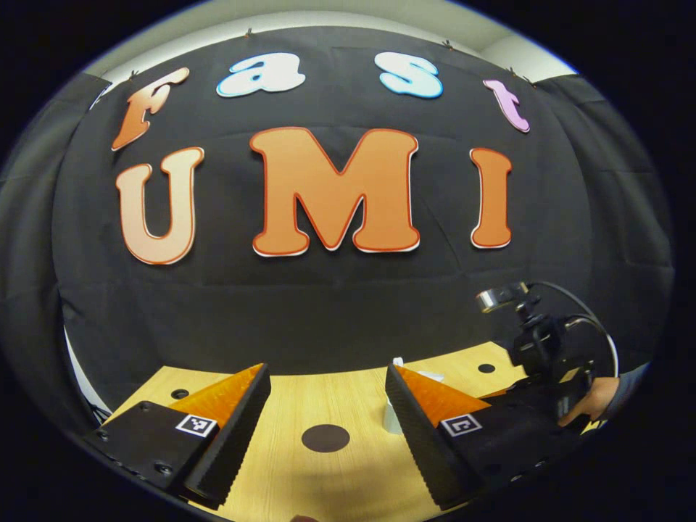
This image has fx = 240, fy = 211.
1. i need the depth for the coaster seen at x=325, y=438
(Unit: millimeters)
Around 357 mm
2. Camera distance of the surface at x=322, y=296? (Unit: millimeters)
Around 544 mm
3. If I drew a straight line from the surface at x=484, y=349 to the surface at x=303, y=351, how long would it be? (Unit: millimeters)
Around 644 mm
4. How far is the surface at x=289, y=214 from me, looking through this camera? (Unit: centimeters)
Around 47.5 cm
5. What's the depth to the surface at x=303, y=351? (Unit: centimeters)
Around 57.8 cm
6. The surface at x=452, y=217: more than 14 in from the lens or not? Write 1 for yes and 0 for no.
1
